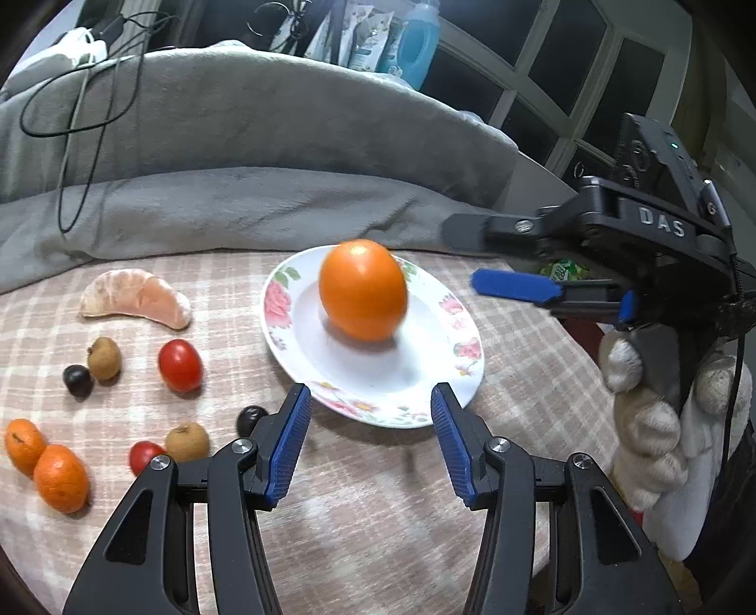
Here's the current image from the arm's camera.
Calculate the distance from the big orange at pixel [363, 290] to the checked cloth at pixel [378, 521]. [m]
0.148 meters
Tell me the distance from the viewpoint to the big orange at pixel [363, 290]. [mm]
194 millimeters
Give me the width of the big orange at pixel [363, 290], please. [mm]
65 millimeters
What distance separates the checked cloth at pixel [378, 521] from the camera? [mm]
139 millimeters
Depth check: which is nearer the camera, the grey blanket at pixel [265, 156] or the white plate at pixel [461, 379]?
The white plate
